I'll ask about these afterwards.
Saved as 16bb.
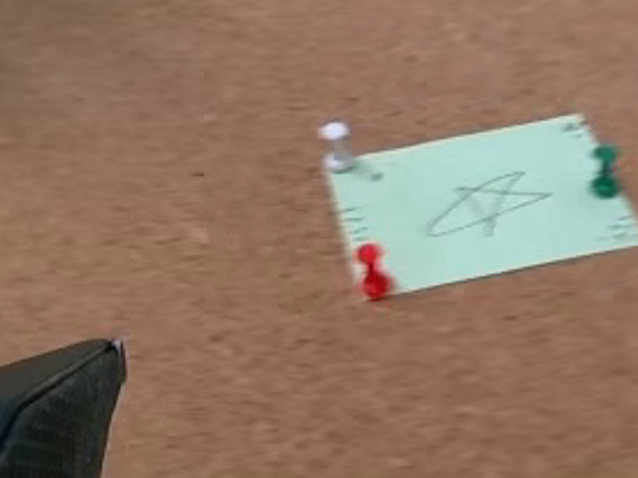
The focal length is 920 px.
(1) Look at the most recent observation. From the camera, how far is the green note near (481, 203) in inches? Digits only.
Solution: 9.8
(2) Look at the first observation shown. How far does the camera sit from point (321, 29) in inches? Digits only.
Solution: 12.0
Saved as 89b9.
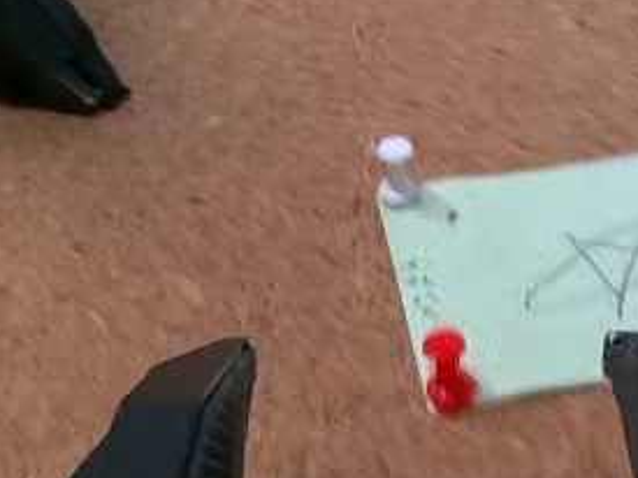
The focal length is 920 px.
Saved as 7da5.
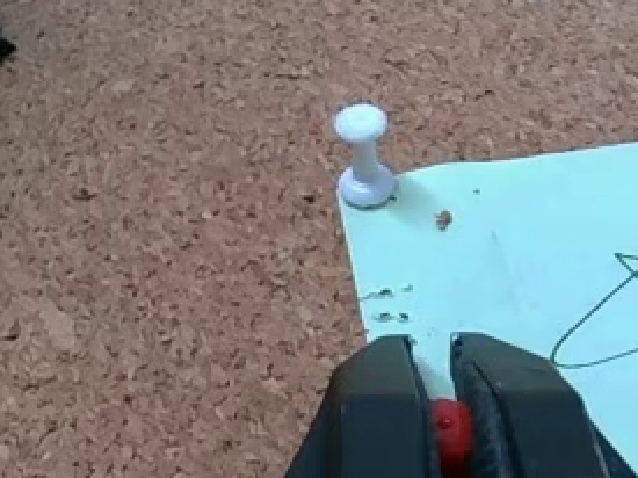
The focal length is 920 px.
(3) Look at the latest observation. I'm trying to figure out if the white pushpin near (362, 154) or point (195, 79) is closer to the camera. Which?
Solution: white pushpin near (362, 154)
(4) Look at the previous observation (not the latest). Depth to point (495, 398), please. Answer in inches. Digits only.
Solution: 5.9
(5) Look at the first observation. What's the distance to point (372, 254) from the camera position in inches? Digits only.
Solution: 9.1
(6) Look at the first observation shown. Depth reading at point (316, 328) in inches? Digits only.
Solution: 8.8
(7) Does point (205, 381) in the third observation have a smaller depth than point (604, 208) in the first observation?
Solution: Yes.
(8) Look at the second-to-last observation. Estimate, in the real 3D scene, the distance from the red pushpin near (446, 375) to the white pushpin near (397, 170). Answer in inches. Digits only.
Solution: 1.6
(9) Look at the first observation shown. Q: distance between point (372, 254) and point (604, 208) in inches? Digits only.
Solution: 2.6
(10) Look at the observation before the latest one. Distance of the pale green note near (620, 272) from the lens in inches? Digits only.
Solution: 6.5
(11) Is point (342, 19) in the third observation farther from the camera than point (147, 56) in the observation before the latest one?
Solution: No.
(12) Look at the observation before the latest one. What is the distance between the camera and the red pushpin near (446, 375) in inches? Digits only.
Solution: 5.9
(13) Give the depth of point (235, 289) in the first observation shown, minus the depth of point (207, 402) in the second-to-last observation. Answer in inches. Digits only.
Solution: 6.0
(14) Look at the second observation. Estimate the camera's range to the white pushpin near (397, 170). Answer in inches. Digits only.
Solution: 6.8
